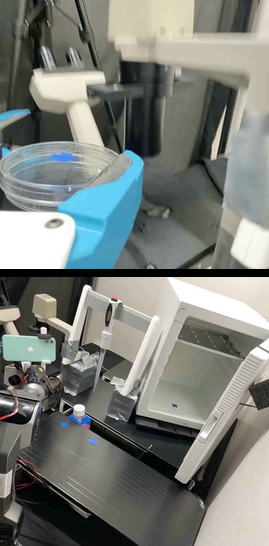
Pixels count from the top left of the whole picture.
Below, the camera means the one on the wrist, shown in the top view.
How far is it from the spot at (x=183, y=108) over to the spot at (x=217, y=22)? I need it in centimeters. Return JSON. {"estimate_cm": 36.0}
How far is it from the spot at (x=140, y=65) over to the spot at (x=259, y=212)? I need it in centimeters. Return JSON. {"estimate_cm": 16.9}
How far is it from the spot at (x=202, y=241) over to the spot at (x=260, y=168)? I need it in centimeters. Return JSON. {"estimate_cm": 16.9}
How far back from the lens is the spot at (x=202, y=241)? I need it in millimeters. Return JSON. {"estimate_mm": 272}
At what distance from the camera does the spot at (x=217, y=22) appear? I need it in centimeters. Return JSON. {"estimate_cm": 83.3}
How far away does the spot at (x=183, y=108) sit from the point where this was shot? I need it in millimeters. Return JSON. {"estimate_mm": 1068}
